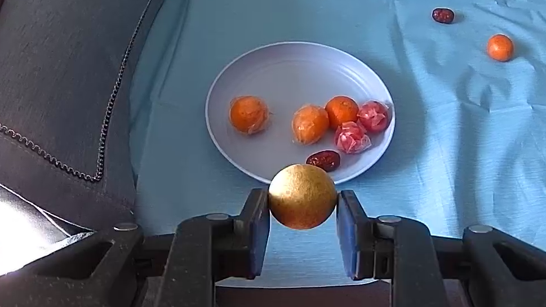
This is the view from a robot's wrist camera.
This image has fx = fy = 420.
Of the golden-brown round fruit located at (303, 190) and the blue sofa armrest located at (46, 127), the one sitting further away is the blue sofa armrest.
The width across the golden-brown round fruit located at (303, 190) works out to 2.3 cm.
